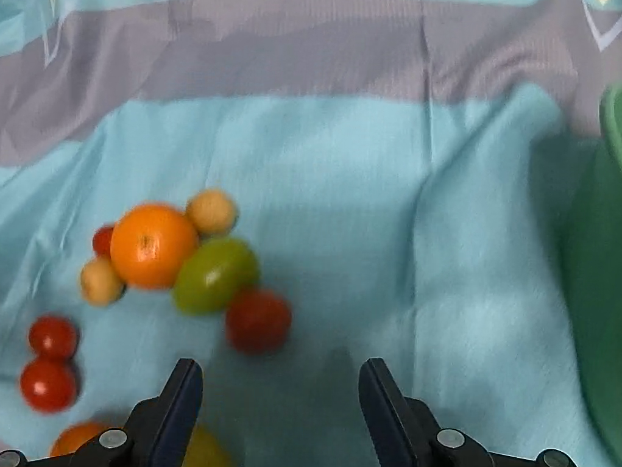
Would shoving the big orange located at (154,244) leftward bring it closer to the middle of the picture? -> no
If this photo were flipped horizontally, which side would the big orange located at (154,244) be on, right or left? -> right
